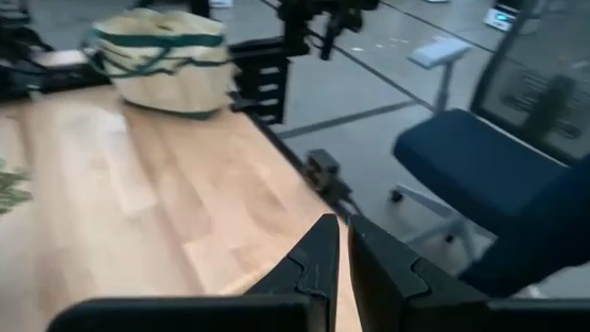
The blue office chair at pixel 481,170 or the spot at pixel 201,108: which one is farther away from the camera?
The blue office chair at pixel 481,170
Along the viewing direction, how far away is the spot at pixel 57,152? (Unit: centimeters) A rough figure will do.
52 centimeters
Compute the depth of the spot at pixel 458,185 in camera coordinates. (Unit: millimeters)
1029 millimeters
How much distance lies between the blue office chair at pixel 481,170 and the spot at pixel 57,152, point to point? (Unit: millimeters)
1102 millimeters
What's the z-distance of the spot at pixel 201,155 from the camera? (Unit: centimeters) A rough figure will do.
55 centimeters
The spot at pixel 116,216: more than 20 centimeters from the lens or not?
Yep
